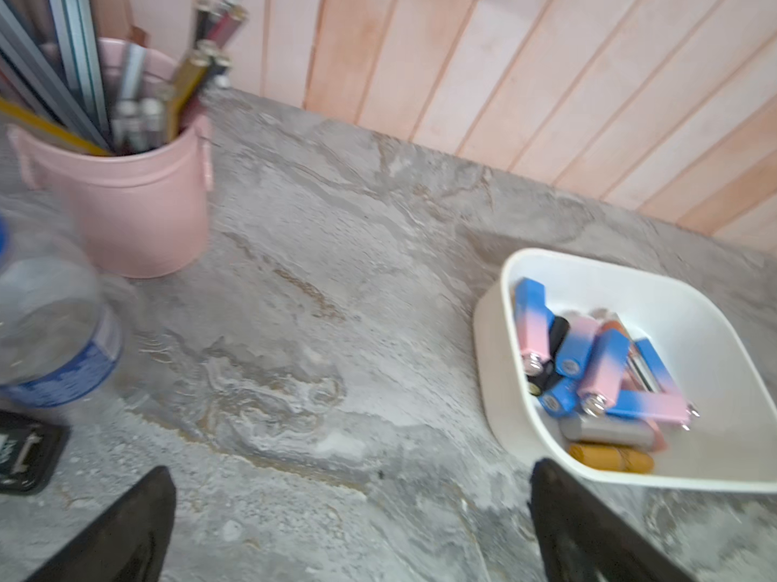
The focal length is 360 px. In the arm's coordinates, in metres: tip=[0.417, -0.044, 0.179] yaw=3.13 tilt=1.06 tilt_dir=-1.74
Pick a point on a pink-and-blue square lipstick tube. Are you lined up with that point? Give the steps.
Pink-and-blue square lipstick tube: pixel (532, 314)
Going straight down, the gripper lands at: (284, 500)
Error right in the image ≈ 0.190 m
Error up in the image ≈ 0.125 m
Image right, in the arm's axes = (cos(yaw), sin(yaw)) = (cos(3.13), sin(3.13)) = (-1.000, 0.012)
Image up, in the arm's axes = (-sin(yaw), cos(yaw)) = (-0.012, -1.000)
Move = error right × image right + error up × image up = 0.190 × (-1.000, 0.012) + 0.125 × (-0.012, -1.000) = (-0.192, -0.123) m
New position = tip + move = (0.417, -0.044) + (-0.192, -0.123) = (0.225, -0.167) m
Length of the move = √((-0.192)² + (-0.123)²) = 0.228 m
Lined up (within 0.02 m)? 0.228 ≥ 0.02, so no
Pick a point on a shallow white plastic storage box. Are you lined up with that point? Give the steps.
Shallow white plastic storage box: pixel (734, 454)
Going straight down, the gripper lands at: (284, 500)
Error right in the image ≈ 0.358 m
Error up in the image ≈ 0.032 m
Image right, in the arm's axes = (cos(yaw), sin(yaw)) = (cos(3.13), sin(3.13)) = (-1.000, 0.012)
Image up, in the arm's axes = (-sin(yaw), cos(yaw)) = (-0.012, -1.000)
Move = error right × image right + error up × image up = 0.358 × (-1.000, 0.012) + 0.032 × (-0.012, -1.000) = (-0.358, -0.028) m
New position = tip + move = (0.417, -0.044) + (-0.358, -0.028) = (0.059, -0.072) m
Length of the move = √((-0.358)² + (-0.028)²) = 0.359 m
Lined up (within 0.02 m)? 0.359 ≥ 0.02, so no
